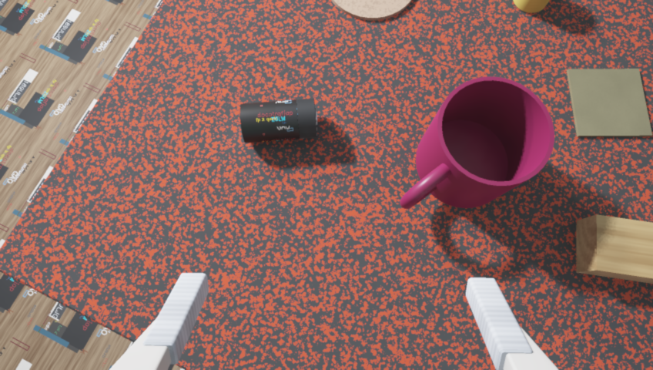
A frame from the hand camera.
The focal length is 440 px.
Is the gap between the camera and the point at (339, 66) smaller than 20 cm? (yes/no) no
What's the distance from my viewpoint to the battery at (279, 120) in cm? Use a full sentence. The estimated depth of the battery at (279, 120) from the camera is 35.3 cm.
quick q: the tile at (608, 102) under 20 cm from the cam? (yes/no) no
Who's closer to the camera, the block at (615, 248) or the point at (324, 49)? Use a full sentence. Between the block at (615, 248) and the point at (324, 49), the one that comes first in depth is the block at (615, 248).
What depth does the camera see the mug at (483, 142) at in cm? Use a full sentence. In camera coordinates, the mug at (483, 142) has a depth of 37.8 cm.
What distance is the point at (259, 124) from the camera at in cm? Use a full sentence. The distance between the lens and the point at (259, 124) is 35.3 cm.
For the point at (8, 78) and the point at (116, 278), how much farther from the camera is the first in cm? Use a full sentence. The offset in depth of the point at (8, 78) relative to the point at (116, 278) is 105.2 cm.
